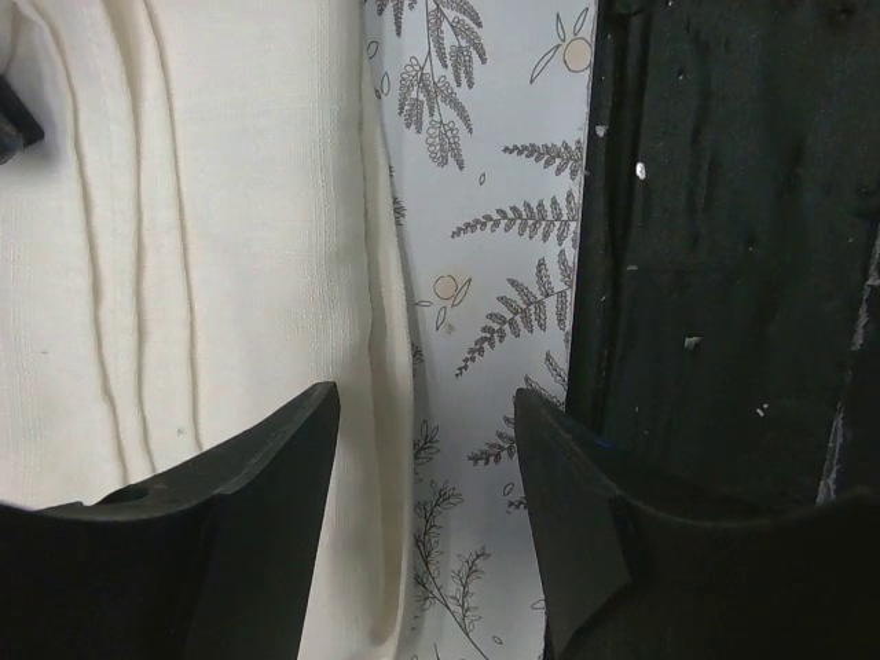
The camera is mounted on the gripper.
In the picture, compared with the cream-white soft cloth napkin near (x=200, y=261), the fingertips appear lower.
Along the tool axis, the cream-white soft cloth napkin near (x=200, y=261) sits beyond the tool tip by 1.9 in.
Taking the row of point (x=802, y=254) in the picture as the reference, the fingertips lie below it.
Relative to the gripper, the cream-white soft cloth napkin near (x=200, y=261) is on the left.
